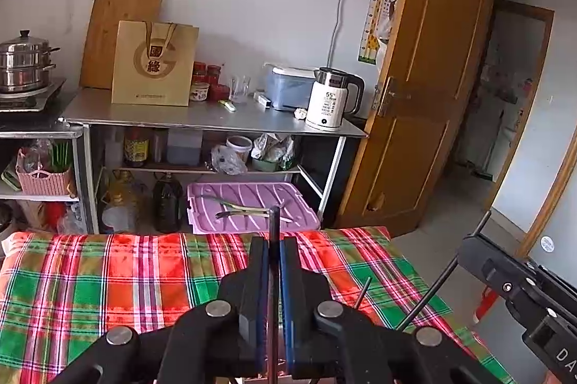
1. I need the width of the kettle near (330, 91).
212 mm
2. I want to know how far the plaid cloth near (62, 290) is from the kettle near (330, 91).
1098 mm
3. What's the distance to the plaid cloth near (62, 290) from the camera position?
376 mm
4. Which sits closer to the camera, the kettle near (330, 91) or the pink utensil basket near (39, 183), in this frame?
the pink utensil basket
